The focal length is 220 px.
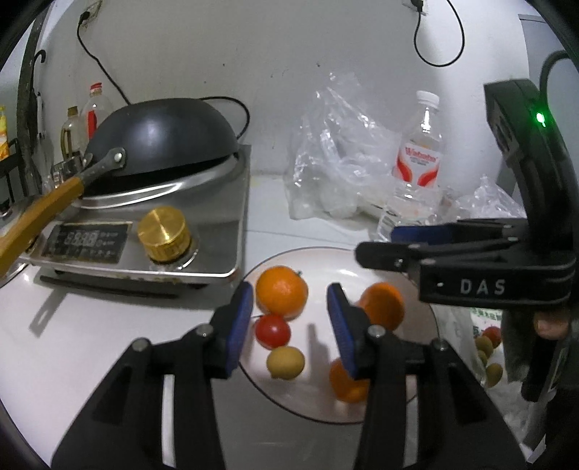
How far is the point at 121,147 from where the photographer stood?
0.679ft

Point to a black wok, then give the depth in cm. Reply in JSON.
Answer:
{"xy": [163, 141], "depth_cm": 23.6}

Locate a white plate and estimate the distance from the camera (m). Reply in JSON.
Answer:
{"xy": [318, 260], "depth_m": 0.231}

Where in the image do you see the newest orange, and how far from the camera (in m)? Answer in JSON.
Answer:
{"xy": [281, 294], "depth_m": 0.160}

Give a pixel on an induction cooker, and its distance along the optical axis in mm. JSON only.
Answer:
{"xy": [145, 231], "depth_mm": 131}

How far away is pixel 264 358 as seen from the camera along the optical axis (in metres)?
0.14

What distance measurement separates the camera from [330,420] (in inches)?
3.55

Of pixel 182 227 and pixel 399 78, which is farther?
pixel 399 78

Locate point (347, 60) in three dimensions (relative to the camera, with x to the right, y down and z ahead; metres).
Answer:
(0.148, -0.430, 0.410)

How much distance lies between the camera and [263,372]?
126 millimetres

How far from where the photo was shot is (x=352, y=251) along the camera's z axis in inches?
9.20

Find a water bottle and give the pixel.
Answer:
[416,174]

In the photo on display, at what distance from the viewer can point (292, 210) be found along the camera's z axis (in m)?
0.36

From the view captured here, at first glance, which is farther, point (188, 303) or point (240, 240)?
point (188, 303)

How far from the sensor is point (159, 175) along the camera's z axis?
23.1 cm

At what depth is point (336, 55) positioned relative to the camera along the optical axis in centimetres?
40.2

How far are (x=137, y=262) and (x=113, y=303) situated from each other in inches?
3.62

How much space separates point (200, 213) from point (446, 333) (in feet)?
0.91

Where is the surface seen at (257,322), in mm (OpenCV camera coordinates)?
(-22, 66, 155)

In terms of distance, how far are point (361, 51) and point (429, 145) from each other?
409mm

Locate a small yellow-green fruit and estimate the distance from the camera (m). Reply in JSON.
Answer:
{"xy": [285, 362], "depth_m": 0.127}

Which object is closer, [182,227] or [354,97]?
[182,227]

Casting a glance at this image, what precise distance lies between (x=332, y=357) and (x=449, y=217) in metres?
0.32
